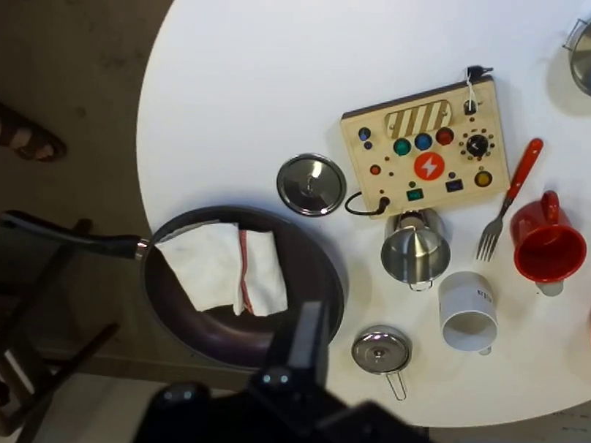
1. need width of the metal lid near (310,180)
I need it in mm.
99
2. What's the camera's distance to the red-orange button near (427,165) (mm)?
693
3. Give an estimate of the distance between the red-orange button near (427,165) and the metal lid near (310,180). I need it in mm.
173
